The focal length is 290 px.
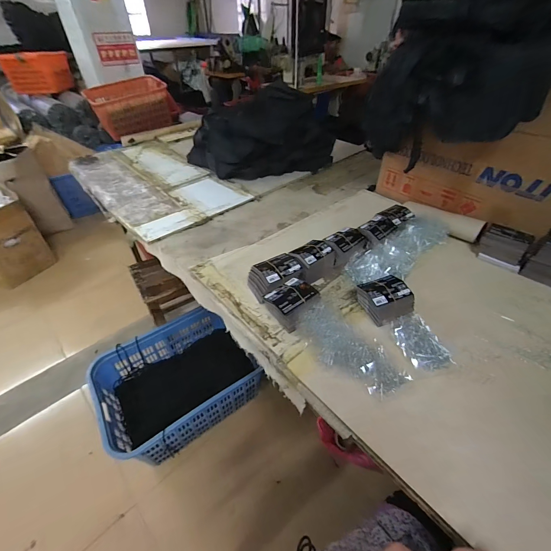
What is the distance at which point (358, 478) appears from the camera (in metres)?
0.979

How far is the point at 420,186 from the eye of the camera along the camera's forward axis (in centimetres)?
92.9

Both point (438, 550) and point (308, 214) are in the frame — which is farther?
point (308, 214)

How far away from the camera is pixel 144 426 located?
109.2cm

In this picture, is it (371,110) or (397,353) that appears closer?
(397,353)

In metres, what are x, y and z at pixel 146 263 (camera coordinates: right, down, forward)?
(-0.535, -0.049, 1.194)

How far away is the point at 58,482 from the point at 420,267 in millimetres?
1340

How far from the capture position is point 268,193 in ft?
3.763

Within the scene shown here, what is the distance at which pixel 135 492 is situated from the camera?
39.42 inches

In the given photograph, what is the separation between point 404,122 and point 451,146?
16.0cm

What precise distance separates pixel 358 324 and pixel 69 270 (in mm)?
1800

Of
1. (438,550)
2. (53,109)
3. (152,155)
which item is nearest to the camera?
(438,550)

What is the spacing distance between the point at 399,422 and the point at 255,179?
1018mm

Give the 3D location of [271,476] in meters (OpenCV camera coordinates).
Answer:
(-0.014, 0.696, 1.001)

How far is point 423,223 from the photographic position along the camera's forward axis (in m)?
0.822

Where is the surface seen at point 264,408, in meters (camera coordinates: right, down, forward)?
(-0.045, 0.528, 1.143)

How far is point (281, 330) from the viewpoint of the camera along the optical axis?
651 mm

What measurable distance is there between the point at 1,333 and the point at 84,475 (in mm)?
1025

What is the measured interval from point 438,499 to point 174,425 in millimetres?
806

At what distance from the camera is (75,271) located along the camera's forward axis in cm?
172.2

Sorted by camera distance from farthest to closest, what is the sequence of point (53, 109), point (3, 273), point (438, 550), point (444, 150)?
point (53, 109) > point (3, 273) > point (444, 150) > point (438, 550)

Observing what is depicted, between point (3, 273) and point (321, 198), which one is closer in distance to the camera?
point (321, 198)

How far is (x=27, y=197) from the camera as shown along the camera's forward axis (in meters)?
1.811
